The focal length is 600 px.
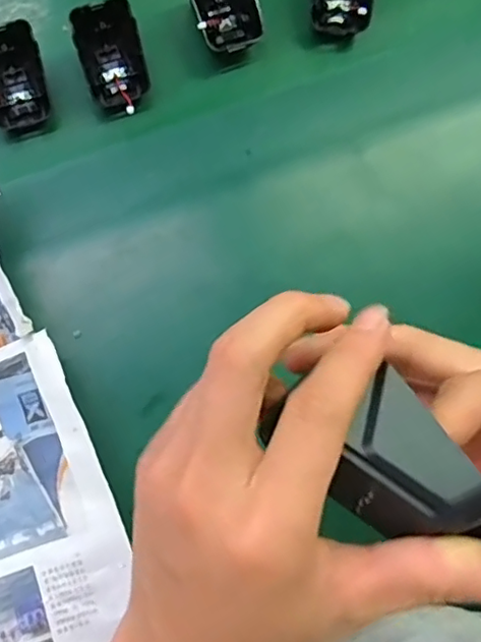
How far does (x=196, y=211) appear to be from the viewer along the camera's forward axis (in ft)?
1.30

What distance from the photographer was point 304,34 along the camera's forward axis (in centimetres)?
44.4

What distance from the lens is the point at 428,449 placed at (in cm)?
20.3

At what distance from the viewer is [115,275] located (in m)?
0.38

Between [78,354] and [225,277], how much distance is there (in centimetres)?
10.7

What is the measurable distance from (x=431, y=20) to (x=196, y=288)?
0.77 metres

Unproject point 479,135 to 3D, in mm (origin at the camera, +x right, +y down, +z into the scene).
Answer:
(156, -127, 432)

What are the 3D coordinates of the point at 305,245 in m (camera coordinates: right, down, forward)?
(0.039, -0.051, 0.398)

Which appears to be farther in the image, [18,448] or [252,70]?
[252,70]

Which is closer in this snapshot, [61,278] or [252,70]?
[61,278]

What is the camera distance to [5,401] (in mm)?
342

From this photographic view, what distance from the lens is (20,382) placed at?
1.105 ft

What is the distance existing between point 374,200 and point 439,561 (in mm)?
257

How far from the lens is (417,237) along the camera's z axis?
1.349 ft

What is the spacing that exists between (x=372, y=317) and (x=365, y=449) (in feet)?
0.14

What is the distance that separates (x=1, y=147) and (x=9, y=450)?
212 millimetres

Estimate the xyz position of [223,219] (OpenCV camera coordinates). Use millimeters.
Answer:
(-14, -69, 395)

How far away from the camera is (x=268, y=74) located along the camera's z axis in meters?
0.44

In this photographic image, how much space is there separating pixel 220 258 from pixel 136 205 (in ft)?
0.22

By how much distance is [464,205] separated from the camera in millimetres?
421
